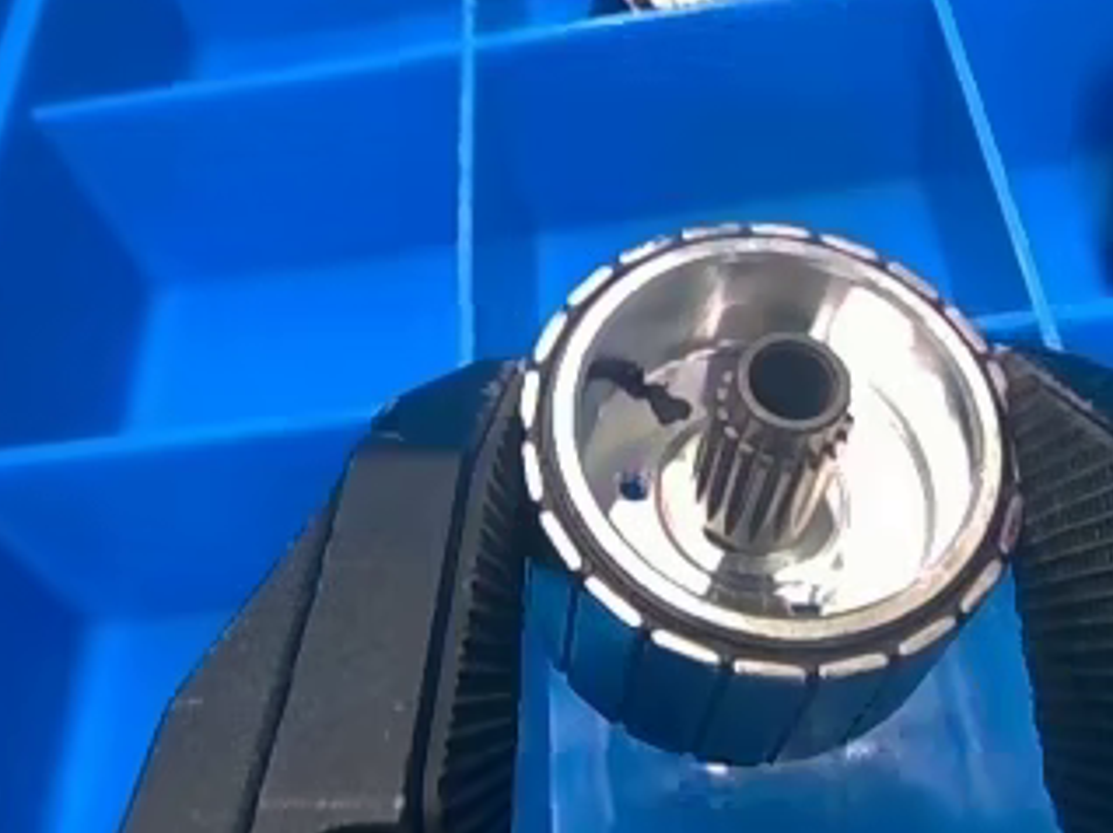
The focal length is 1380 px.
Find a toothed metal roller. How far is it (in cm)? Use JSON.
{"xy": [768, 449], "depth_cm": 8.8}
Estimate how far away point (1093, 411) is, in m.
0.085
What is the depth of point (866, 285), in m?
0.101
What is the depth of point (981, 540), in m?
0.091
